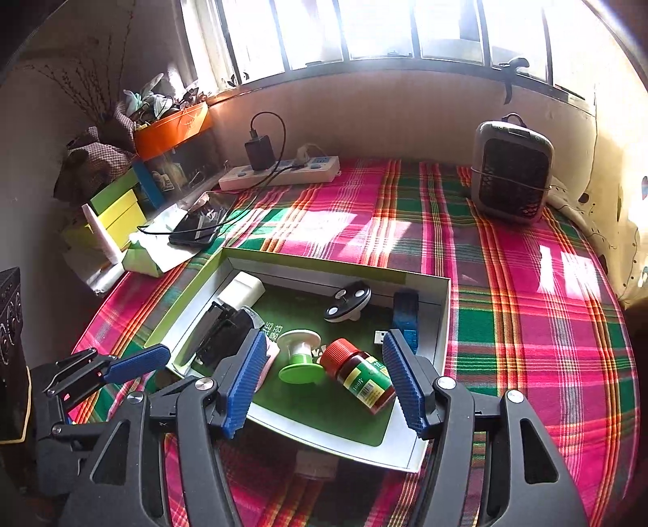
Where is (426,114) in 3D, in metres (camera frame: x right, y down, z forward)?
(0.201, -0.304, 0.379)

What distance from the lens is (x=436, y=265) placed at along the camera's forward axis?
0.245m

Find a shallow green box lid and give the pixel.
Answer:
(443, 308)

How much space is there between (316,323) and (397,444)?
12.4cm

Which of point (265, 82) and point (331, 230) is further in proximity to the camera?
point (265, 82)

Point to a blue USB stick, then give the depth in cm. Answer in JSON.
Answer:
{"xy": [406, 313], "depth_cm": 18.9}

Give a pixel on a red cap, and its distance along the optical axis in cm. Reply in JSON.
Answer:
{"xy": [339, 356], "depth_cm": 16.2}

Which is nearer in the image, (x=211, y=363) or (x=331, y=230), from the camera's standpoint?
(x=211, y=363)

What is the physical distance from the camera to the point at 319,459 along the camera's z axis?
0.396 ft

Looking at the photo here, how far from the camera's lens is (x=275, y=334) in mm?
218

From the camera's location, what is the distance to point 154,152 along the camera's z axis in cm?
44.0

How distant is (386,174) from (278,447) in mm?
437

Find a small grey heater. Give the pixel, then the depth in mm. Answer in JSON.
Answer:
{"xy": [512, 168], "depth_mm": 227}

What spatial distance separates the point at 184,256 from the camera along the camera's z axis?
322mm

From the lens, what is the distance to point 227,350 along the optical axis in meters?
0.191

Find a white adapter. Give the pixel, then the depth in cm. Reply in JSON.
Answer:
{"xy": [242, 292], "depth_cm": 23.4}

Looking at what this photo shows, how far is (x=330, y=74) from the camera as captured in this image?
0.390 meters

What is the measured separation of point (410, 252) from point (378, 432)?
0.623 ft

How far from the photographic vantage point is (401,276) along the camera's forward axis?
20.2 cm

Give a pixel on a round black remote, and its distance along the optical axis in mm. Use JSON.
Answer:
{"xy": [347, 302], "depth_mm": 204}

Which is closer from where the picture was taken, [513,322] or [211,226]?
[513,322]

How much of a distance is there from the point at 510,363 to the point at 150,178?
0.770m

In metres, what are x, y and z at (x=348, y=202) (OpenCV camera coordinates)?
(0.039, -0.105, 0.362)
